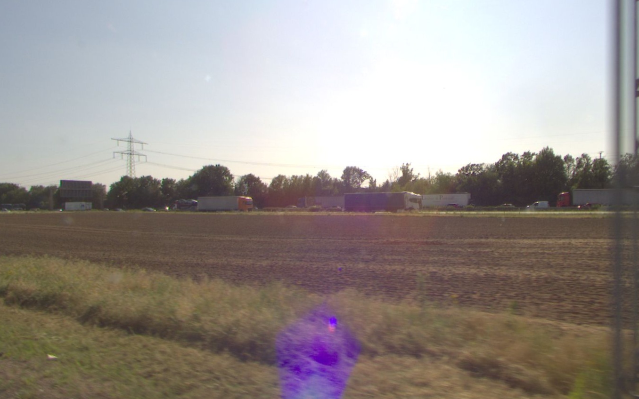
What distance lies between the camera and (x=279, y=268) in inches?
569

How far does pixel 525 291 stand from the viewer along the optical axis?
9443mm

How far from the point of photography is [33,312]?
7590 mm

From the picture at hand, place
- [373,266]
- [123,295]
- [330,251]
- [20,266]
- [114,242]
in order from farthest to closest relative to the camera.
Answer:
[114,242]
[330,251]
[373,266]
[20,266]
[123,295]

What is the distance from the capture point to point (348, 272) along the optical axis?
506 inches

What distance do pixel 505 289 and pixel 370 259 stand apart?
21.9 feet

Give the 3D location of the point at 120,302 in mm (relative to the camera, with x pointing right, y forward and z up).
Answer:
(-2963, 7107, -1491)

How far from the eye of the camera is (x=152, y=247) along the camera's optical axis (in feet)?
85.0

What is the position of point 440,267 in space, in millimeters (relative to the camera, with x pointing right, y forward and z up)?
(3448, 12842, -1868)

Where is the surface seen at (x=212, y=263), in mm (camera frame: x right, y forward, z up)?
(-3732, 16496, -2182)

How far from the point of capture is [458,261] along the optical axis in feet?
46.6

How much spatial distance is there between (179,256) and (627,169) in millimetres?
19342

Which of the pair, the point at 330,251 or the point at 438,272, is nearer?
the point at 438,272

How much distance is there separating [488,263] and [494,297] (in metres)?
5.03

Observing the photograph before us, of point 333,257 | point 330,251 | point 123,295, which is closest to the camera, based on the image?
point 123,295

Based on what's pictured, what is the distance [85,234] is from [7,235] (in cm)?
501

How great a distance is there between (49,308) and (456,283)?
8022 mm

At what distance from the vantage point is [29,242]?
3051cm

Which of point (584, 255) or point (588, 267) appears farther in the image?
point (584, 255)

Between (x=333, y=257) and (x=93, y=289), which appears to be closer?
(x=93, y=289)

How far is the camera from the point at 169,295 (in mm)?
6682

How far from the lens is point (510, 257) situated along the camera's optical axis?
14.7 m

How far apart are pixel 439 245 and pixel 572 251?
21.0 ft
